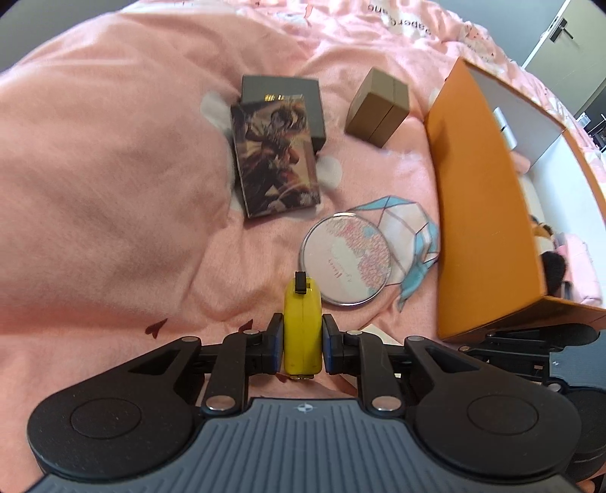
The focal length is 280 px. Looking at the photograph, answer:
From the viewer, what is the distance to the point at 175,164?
15.9 centimetres

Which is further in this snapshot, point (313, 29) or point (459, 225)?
point (313, 29)

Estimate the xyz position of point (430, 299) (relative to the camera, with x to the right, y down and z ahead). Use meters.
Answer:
(0.109, 0.040, 0.224)

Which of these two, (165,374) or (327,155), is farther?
(327,155)

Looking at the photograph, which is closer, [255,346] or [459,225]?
[255,346]

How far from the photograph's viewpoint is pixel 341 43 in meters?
0.31

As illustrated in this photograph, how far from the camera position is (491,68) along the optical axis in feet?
1.92

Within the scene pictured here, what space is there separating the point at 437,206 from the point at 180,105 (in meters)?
0.24

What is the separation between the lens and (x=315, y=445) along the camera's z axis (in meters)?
0.05

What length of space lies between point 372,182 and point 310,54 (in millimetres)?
208

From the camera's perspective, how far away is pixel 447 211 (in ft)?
0.77

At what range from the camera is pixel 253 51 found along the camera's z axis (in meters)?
0.27

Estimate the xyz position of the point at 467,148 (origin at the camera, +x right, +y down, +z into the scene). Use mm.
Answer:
(144, -92, 207)

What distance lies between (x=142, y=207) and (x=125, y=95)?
0.07 m

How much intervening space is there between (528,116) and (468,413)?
1.566 ft

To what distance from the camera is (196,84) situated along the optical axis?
18.2 cm

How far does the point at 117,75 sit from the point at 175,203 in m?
0.09

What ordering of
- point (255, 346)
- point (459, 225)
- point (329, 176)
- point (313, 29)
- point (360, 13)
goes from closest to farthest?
1. point (255, 346)
2. point (459, 225)
3. point (329, 176)
4. point (313, 29)
5. point (360, 13)

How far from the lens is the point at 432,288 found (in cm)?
22.8

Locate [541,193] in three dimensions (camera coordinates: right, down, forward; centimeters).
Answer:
(35.5, -8.8, 30.1)

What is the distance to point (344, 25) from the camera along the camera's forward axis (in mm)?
384

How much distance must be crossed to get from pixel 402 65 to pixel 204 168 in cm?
35.8

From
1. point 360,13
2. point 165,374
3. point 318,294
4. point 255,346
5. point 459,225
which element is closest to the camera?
point 165,374
